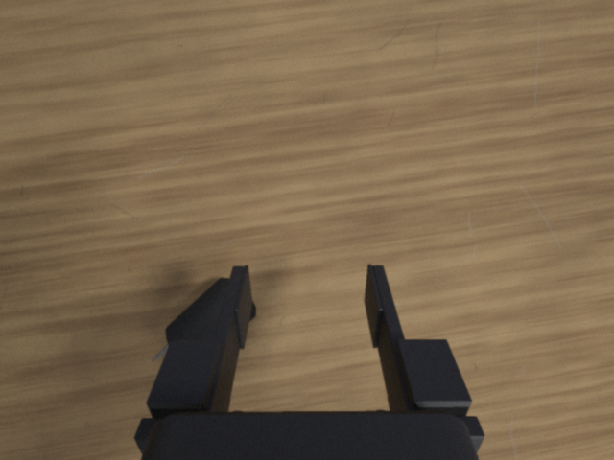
Looking through the camera, the charger at x=200, y=317 is about 20.2 cm away.
Relative to the camera, the spot at pixel x=380, y=176 sits at a depth of 22.3 cm.
The estimated depth of the spot at pixel x=218, y=239 from the camera is 22.2 cm.
